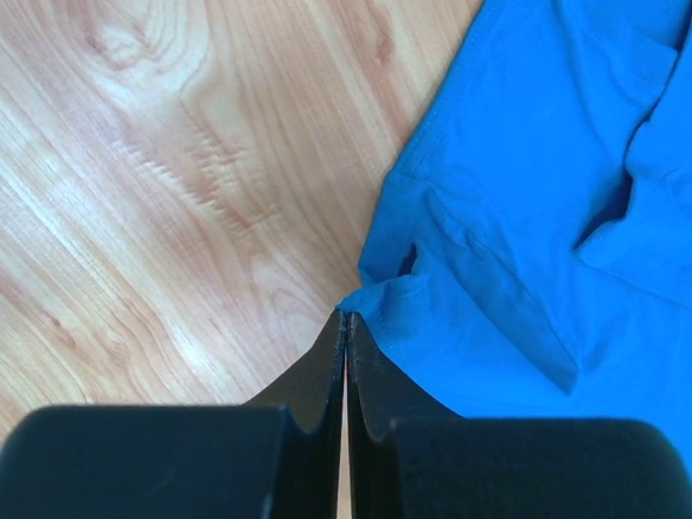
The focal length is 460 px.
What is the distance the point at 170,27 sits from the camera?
167 millimetres

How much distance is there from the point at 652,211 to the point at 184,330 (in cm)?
24.2

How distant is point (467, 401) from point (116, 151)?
20.9cm

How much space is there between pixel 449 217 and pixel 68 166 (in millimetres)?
157

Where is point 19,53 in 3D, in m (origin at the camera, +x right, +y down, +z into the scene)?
(-0.111, -0.070, 0.157)

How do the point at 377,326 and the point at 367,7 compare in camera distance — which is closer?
the point at 367,7

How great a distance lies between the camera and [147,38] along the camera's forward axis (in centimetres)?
16.6

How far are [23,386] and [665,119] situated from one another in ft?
1.057

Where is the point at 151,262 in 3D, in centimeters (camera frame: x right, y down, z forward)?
(-7.9, 0.1, 18.7)

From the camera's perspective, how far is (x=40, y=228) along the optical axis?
0.172 metres

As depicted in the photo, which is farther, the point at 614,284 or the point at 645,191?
the point at 614,284

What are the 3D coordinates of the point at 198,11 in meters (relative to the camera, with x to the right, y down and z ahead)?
(-0.054, -0.091, 0.168)

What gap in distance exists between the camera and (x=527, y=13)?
201 millimetres

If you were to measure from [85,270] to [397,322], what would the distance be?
0.135 meters

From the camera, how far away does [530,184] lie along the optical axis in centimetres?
22.4

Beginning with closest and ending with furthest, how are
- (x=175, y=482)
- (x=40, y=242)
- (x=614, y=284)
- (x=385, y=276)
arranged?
(x=175, y=482)
(x=40, y=242)
(x=385, y=276)
(x=614, y=284)

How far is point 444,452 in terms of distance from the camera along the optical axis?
3.1 cm

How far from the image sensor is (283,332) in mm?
211

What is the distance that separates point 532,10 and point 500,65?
0.089ft

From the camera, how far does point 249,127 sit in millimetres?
184

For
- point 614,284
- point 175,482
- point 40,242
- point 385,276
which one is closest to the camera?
point 175,482

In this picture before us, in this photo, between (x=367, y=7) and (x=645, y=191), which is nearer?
(x=367, y=7)

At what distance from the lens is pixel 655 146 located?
9.31 inches
